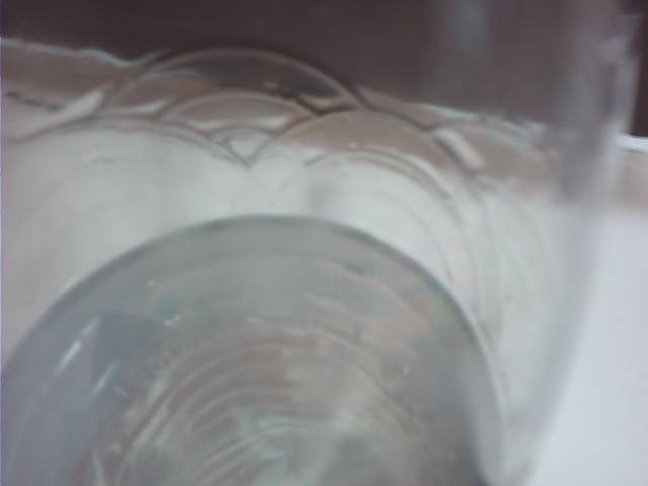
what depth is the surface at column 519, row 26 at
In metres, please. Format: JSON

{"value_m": 0.444}

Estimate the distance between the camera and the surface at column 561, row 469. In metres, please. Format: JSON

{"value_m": 0.266}

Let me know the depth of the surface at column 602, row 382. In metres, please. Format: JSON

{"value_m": 0.304}

